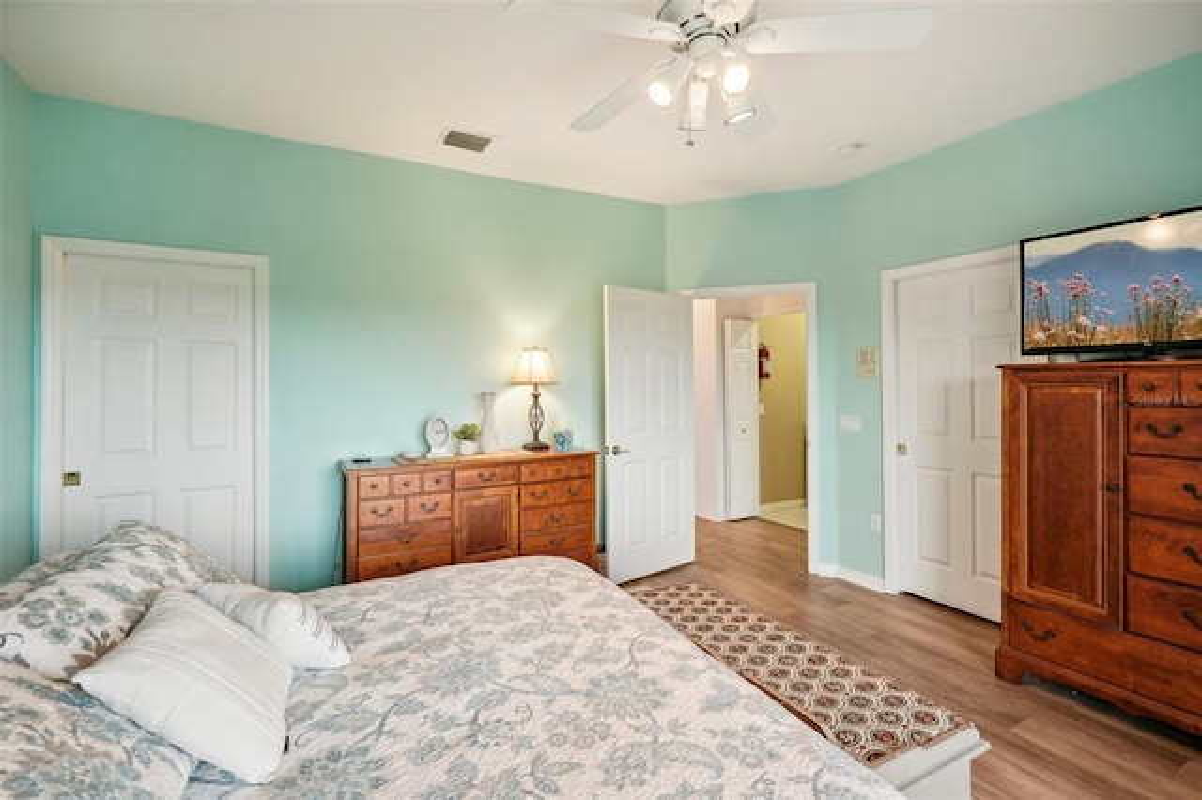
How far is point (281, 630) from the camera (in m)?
1.395
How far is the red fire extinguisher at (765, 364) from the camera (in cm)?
592.2
